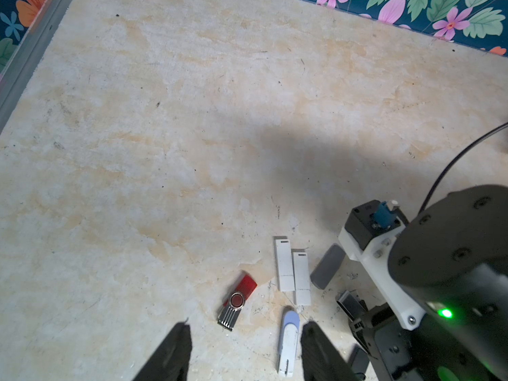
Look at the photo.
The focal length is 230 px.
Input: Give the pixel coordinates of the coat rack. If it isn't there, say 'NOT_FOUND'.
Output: NOT_FOUND
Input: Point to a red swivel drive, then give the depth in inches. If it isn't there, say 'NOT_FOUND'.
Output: (238, 302), 9.5 inches
